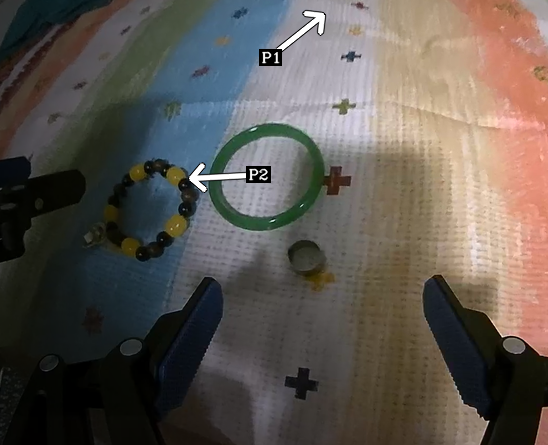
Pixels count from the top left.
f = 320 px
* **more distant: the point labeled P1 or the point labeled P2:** The point labeled P1.
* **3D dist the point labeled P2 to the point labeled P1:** 21.8 cm.
